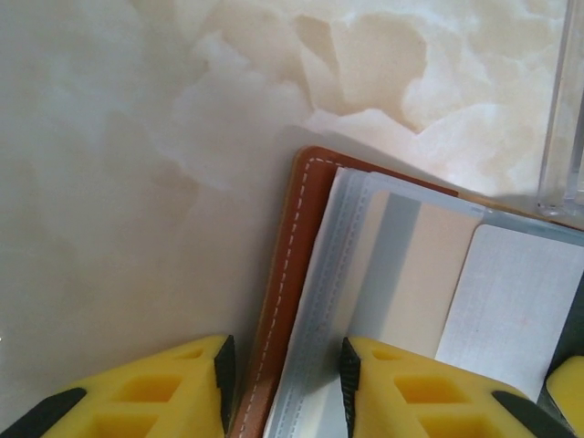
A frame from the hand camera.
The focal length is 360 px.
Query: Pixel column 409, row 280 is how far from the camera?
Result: ~0.105 m
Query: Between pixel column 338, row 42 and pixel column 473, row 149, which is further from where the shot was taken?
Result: pixel column 473, row 149
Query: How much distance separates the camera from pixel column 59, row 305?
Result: ~0.075 m
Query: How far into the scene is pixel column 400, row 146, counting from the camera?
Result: ~0.101 m
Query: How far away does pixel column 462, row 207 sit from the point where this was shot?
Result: ~0.108 m
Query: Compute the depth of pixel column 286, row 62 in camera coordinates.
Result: ~0.083 m
